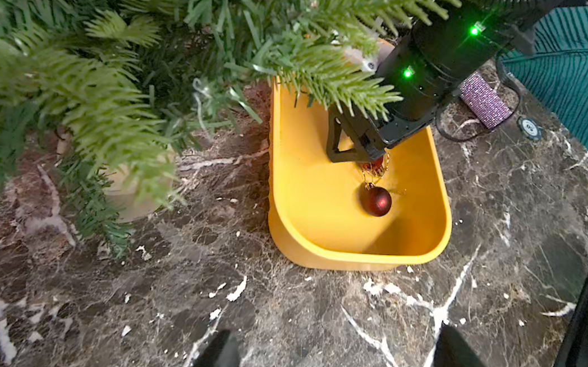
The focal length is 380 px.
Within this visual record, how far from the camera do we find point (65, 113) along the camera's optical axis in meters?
0.10

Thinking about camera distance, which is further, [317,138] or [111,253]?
[317,138]

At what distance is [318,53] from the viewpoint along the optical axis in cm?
13.5

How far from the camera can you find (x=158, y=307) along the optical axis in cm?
30.1

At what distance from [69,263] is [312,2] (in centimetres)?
26.4

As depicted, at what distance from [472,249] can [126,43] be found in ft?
1.27

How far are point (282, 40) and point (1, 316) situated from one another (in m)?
0.26

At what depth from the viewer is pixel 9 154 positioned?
12.2cm

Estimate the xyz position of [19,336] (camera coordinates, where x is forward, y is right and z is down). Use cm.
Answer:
(27.4, -17.2, 8.9)

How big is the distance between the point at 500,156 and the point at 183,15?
1.554ft

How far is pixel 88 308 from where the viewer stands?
28.9cm

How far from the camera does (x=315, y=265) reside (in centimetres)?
32.4

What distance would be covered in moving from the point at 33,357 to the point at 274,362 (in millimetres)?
155

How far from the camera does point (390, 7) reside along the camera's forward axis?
127 millimetres

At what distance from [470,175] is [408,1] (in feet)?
1.25

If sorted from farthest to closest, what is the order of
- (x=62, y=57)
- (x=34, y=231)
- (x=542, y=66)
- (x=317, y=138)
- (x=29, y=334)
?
1. (x=542, y=66)
2. (x=317, y=138)
3. (x=34, y=231)
4. (x=29, y=334)
5. (x=62, y=57)

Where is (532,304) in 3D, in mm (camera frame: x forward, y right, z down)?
(397, 258, 121)

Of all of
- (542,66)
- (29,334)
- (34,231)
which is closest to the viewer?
(29,334)

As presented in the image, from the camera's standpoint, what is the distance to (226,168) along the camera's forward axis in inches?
14.32

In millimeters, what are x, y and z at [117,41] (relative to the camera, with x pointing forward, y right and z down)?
(138, -62, -48)

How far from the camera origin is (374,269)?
12.97 inches

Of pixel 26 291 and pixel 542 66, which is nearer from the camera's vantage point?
pixel 26 291
